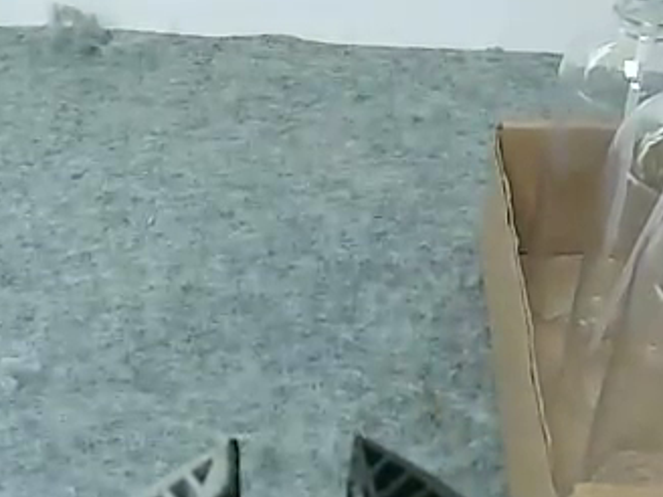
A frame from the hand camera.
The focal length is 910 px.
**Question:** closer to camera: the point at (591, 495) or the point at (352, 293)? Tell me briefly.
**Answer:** The point at (591, 495) sits closer.

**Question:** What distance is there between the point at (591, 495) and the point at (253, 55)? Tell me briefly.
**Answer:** Looks like 29.8 centimeters.

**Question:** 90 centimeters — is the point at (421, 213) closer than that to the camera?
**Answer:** Yes

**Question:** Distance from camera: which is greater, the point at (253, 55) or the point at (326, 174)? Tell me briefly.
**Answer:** It's the point at (253, 55).

